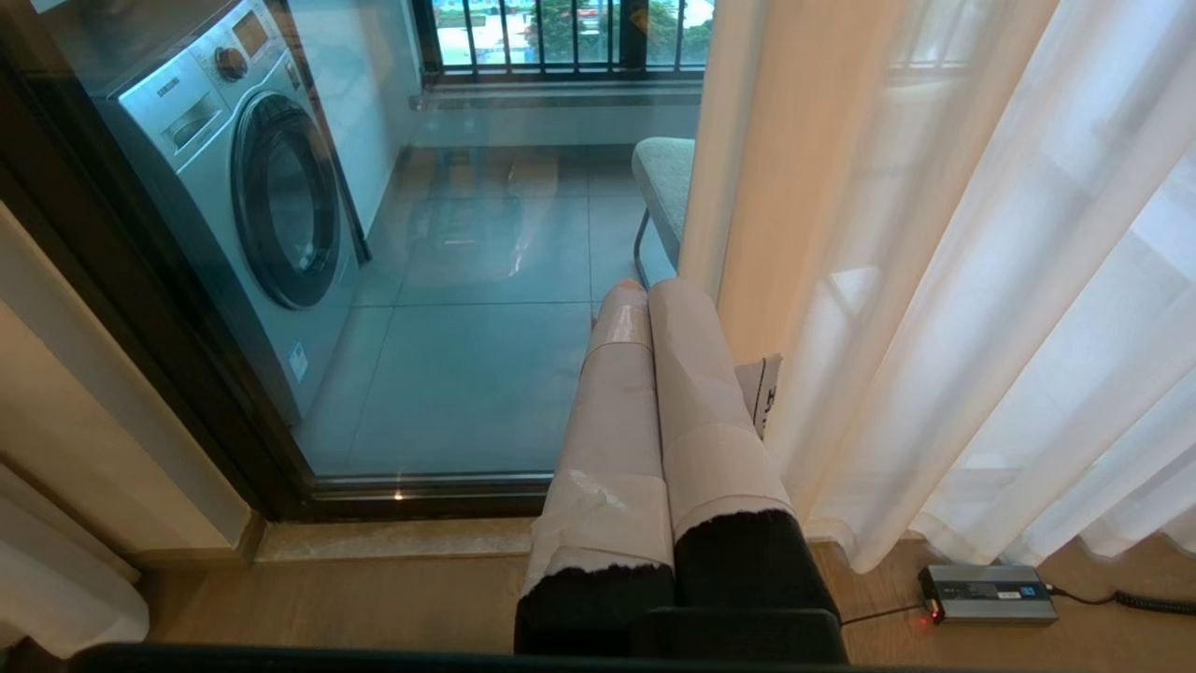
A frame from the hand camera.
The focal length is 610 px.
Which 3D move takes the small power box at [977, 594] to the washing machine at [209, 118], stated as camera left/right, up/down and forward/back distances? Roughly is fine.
121 centimeters left / 76 centimeters up / 47 centimeters back
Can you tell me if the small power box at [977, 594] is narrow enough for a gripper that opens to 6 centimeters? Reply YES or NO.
NO
